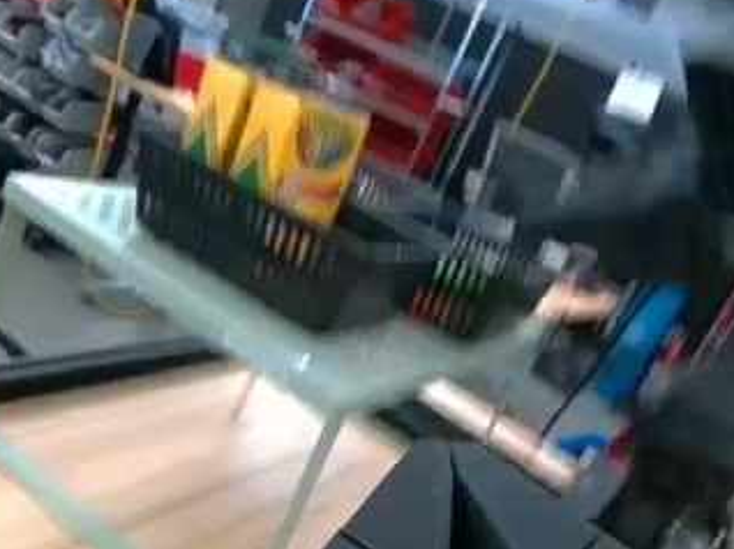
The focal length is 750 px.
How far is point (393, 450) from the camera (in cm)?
64.4
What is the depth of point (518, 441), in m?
0.721
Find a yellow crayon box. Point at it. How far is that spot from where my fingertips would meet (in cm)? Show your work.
Where the fingertips would meet: pixel (451, 480), depth ≈ 11.0 cm
Yellow crayon box: pixel (225, 93), depth ≈ 37.6 cm
Ahead = object depth − fingertip depth = 37.6 − 11.0 = 26.6 cm
Right of the fingertips ≈ -8.9 cm
Down from the fingertips ≈ -14.8 cm
Total distance = √(ahead² + right² + down²) = √(26.6² + (-8.9)² + (-14.8)²) = 31.7 cm
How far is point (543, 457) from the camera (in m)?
0.717
